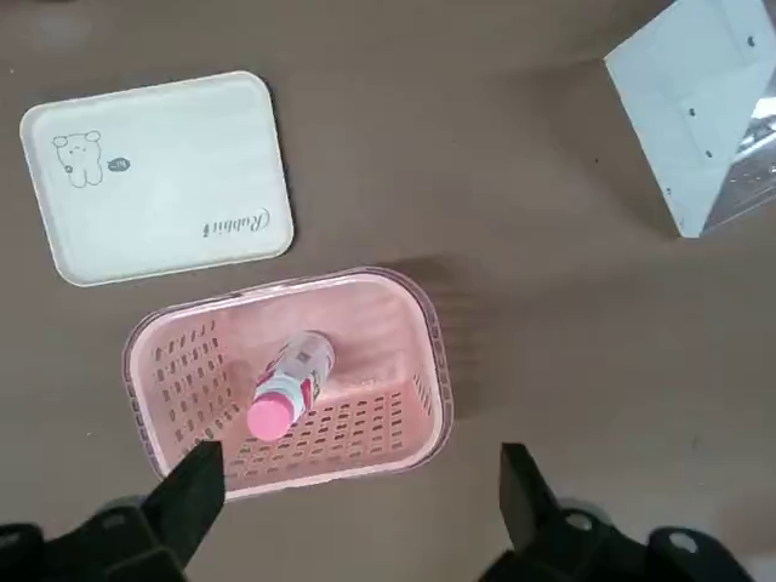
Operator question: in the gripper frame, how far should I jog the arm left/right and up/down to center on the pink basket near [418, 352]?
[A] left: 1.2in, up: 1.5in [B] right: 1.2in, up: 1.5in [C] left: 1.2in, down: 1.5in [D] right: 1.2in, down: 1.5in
[D] right: 1.2in, down: 1.5in
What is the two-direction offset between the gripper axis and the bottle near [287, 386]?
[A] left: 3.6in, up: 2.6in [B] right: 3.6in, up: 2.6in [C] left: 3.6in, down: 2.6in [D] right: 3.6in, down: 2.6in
[C] left: 3.6in, down: 2.6in
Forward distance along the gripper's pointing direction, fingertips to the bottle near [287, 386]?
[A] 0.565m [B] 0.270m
[B] 0.270m
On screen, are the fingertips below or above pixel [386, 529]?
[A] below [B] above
[B] above
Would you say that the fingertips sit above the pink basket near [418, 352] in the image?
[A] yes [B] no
[B] no
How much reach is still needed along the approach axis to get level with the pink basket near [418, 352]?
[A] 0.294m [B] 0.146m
[A] 0.294m
